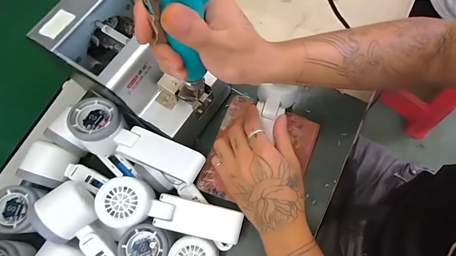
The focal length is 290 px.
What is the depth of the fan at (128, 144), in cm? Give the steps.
Endpoints: (70, 109), (194, 179)
Real size ≈ 17.7 cm
Apparent size = √((194 − 70)² + (179 − 109)²) = 142 px
Depth = focal length × real size / apparent size = 290 × 17.7 / 142 = 36.1 cm
